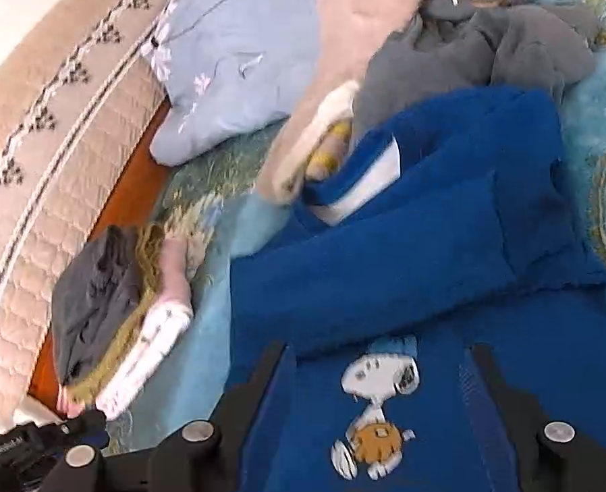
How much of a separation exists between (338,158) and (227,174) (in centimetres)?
38.9

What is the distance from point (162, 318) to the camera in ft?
1.926

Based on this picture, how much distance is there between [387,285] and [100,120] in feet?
3.282

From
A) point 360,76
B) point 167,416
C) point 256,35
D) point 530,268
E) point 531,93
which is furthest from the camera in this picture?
point 256,35

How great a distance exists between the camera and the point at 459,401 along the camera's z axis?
23.2 cm

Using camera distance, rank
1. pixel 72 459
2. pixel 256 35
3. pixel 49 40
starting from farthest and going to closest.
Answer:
pixel 49 40 > pixel 256 35 > pixel 72 459

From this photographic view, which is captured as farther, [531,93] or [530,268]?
[531,93]

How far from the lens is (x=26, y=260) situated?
84.7cm

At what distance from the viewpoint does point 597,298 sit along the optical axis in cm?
18.7

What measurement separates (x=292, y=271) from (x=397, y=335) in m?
0.126

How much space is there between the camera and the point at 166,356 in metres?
0.606

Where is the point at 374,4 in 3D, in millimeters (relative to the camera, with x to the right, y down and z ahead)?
(72, -278, 413)

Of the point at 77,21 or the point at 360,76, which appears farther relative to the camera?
the point at 77,21

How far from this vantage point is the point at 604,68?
0.256 meters

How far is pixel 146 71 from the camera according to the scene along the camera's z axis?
1.078 metres

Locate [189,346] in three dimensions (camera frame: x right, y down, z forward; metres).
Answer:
(-0.164, 0.141, 0.564)

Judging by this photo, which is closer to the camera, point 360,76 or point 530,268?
point 530,268

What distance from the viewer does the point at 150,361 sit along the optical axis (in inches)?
24.12

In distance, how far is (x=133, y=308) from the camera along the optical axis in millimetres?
567

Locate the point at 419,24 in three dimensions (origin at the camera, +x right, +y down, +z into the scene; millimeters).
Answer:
(114, -233, 378)

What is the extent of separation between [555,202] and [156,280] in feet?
1.781

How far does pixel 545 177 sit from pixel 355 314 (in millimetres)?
172

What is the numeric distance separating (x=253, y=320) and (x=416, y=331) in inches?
6.63
